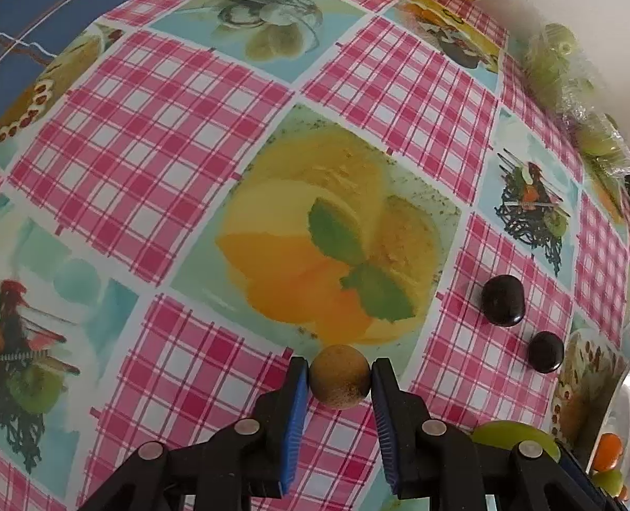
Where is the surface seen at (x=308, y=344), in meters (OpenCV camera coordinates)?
(-0.003, 0.038, 0.133)

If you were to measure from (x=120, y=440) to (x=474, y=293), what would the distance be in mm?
192

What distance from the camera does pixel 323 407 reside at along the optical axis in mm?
127

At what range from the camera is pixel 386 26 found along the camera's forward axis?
7.82 inches

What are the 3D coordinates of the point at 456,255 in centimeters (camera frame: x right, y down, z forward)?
(7.7, -0.1, 16.5)

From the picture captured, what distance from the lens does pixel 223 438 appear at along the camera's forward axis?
0.223 ft

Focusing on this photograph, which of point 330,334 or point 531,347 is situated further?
point 531,347

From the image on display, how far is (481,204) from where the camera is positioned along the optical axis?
179 mm

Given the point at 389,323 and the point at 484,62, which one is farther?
the point at 484,62

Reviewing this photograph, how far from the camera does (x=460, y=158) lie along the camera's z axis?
0.18 m

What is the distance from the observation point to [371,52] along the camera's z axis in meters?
0.19

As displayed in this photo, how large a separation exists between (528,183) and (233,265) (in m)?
0.21

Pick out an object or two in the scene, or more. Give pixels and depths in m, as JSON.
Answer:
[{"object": "small round brown fruit", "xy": [340, 377], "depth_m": 0.107}]

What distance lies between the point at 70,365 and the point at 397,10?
329mm

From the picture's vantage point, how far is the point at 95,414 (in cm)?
10.0

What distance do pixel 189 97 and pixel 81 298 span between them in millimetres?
111

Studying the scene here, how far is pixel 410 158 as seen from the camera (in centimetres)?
17.1
